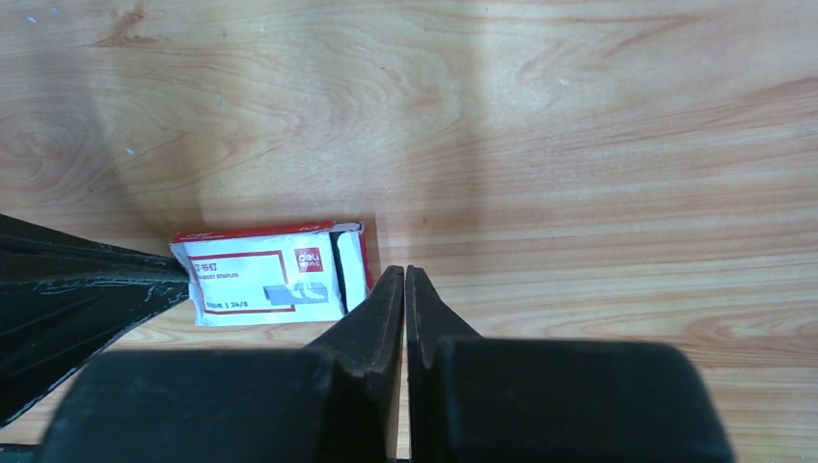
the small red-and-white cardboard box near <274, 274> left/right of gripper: left
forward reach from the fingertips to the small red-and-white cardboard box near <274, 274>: 0.3 inches
